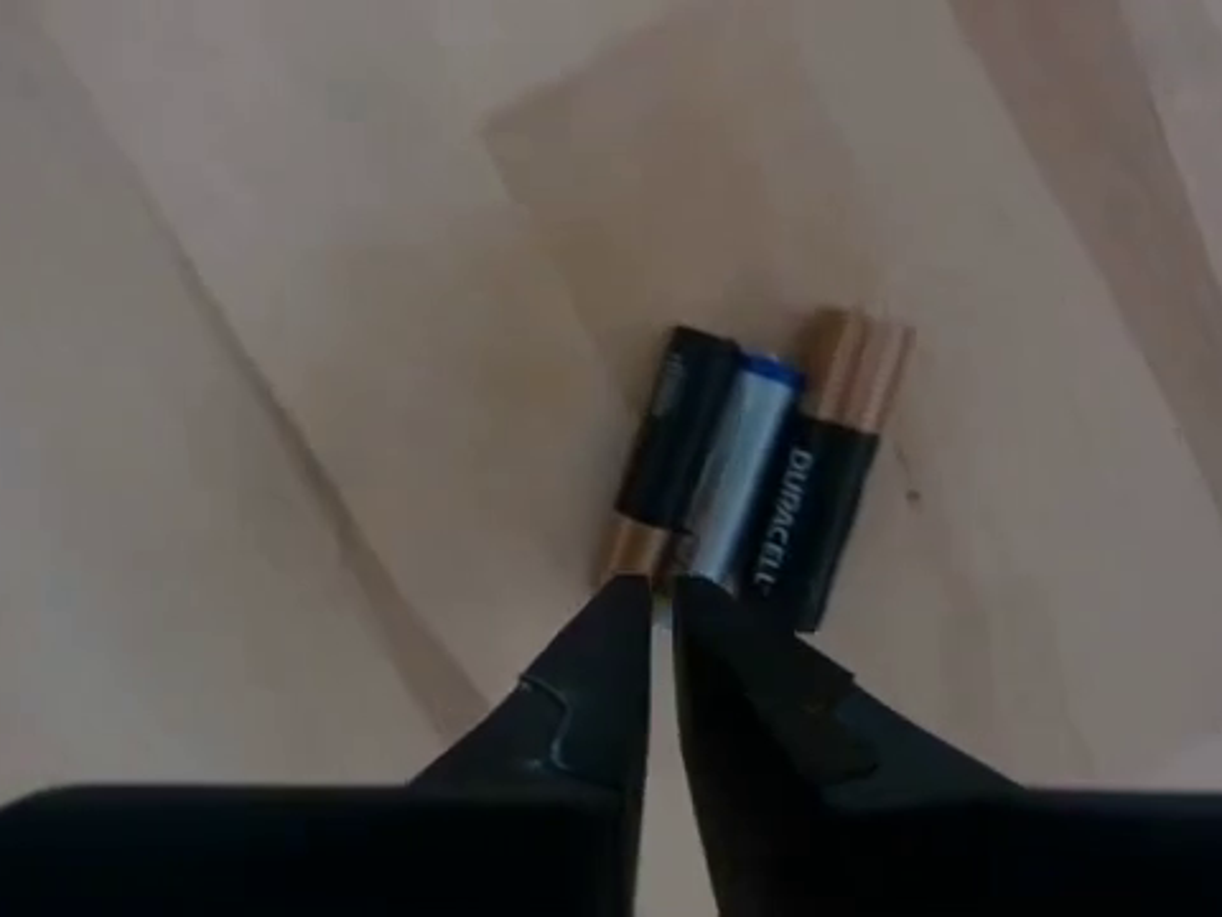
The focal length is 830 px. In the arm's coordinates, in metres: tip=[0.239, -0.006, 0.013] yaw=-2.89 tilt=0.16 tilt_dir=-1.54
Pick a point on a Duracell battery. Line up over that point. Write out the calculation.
Duracell battery: at (698, 370)
Going straight down, the gripper lands at: (643, 563)
Offset right in the image ~ 0.008 m
Offset up in the image ~ 0.030 m
Image right, in the arm's axes = (cos(yaw), sin(yaw)) = (cos(-2.89), sin(-2.89)) = (-0.969, -0.249)
Image up, in the arm's axes = (-sin(yaw), cos(yaw)) = (0.249, -0.969)
Move = offset right * image right + offset up * image up = 0.008 * (-0.969, -0.249) + 0.030 * (0.249, -0.969) = (0.000, -0.031) m
Target = tip + move = (0.239, -0.006) + (0.000, -0.031) = (0.239, -0.037) m
Length of the move = sqrt(0.000**2 + (-0.031)**2) = 0.031 m
Already lined up (within 0.02 m)? 0.031 >= 0.02, so no
